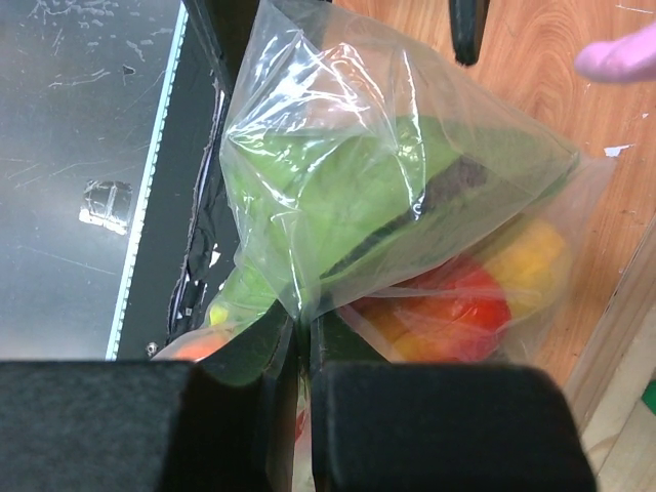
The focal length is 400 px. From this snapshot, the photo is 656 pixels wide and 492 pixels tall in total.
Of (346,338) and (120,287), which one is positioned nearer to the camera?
(346,338)

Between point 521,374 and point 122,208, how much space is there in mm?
405

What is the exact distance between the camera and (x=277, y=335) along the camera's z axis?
9.6 centimetres

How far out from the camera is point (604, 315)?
0.880 ft

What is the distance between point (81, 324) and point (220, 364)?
392 mm

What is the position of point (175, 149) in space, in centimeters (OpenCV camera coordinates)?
(-13.5, -8.5, 36.0)

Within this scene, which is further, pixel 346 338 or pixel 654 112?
pixel 654 112

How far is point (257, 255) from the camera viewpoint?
120 mm

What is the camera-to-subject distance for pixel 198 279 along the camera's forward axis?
0.357 metres

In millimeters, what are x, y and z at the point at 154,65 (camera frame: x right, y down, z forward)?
(-158, -165, 366)

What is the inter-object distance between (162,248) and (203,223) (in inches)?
1.90

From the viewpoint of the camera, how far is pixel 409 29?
30.4cm

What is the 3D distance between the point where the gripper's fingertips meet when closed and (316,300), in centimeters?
4.3

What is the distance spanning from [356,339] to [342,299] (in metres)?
0.019

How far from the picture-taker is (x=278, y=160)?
0.114 m

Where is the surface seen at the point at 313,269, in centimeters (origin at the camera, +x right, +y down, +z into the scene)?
(-0.3, 0.7, 10.6)

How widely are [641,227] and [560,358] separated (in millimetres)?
103

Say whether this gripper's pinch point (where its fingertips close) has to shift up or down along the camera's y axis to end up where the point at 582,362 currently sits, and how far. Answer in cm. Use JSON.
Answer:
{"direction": "down", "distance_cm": 6.1}

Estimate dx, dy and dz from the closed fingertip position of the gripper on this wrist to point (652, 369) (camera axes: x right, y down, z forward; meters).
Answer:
(0.187, 0.050, 0.069)

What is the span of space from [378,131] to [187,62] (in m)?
0.312

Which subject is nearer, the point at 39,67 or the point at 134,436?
the point at 134,436

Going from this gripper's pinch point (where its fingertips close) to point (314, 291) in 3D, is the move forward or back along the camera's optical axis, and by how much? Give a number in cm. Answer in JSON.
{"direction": "back", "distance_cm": 4.3}

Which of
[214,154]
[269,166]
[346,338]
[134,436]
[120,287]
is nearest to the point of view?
[134,436]

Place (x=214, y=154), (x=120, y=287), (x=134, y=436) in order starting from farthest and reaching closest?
(x=120, y=287)
(x=214, y=154)
(x=134, y=436)

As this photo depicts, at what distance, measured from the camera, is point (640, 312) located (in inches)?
8.96

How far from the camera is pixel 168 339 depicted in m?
0.363

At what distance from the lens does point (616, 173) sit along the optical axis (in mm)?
267
